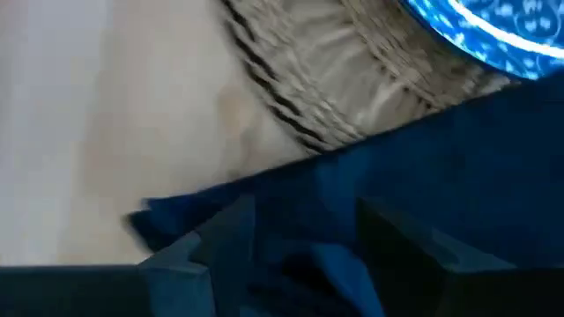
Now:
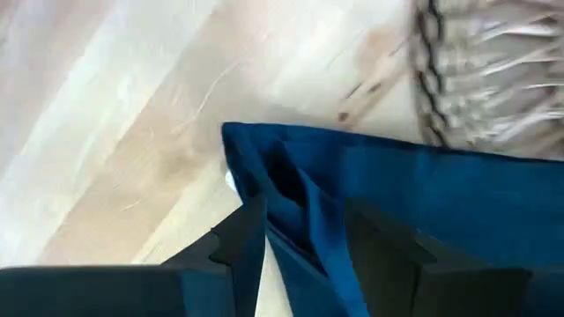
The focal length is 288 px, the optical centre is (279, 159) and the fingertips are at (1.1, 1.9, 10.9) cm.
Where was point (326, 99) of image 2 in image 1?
[209, 165]
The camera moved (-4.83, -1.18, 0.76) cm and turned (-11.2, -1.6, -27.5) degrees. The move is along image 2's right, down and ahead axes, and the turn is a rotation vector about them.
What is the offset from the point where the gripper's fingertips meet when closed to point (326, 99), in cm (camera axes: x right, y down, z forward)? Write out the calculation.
Match in image 1: (209, 165)
Lens distortion: small
Corrected for the turn = (209, 165) rotated by (11.2, 1.6, 27.5) degrees = (234, 78)
Disparity in x = 234 - 326 = -92 px
Pixels from centre = 234 - 279 = -45 px
Depth = (focal length · move right - pixels from centre · move ahead) / disparity = (288 · (-4.83) - (-45) · 0.76) / (-92) = (-1391.04 - (-34.2)) / (-92) = -1356.84 / (-92) = 14.7 cm
Right of the camera = (x - centre x) · depth / focal length = (326 - 279) · 14.7 / 288 = 2.4 cm
Down from the camera = (y - centre y) · depth / focal length = (99 - 159) · 14.7 / 288 = -3.1 cm
From the fingertips = (right, down, depth) - fingertips = (2.4, -3.1, 14.7) - (1.1, 1.9, 10.9) = (1.3, -5.0, 3.8) cm
Is that point where the fingertips would close? no
